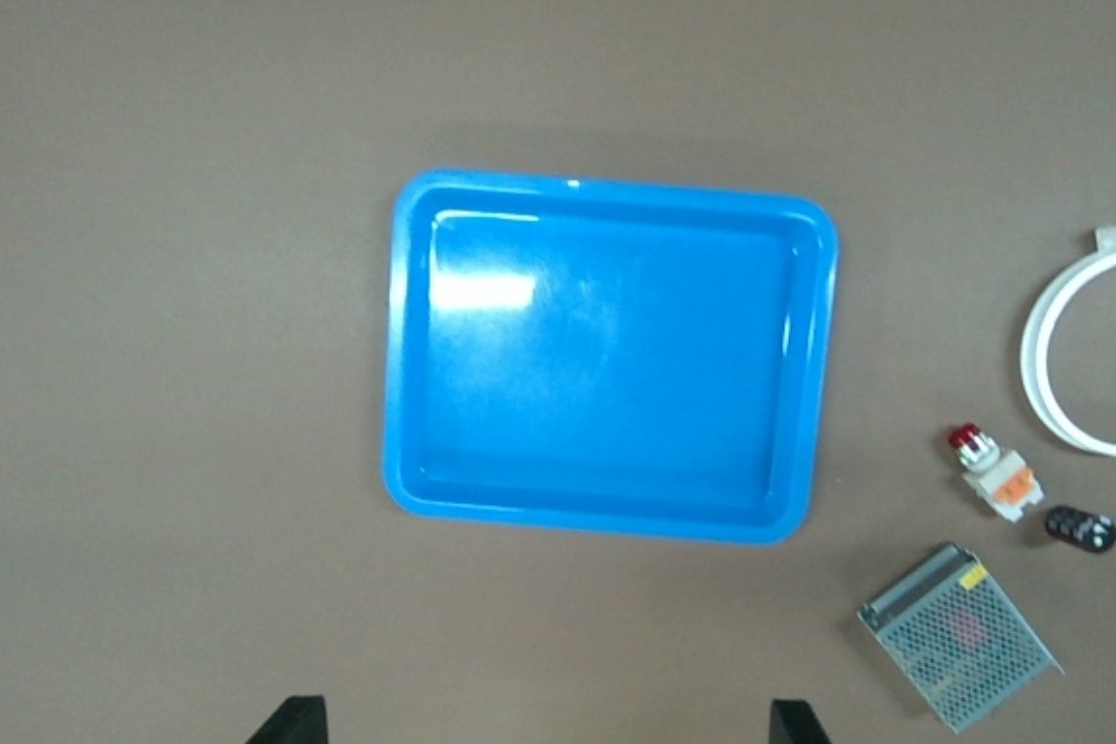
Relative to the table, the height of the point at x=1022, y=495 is 2.8 cm.
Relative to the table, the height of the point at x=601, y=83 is 0.0 cm.
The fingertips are 45.5 cm off the table.
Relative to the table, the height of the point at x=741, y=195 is 3.2 cm.
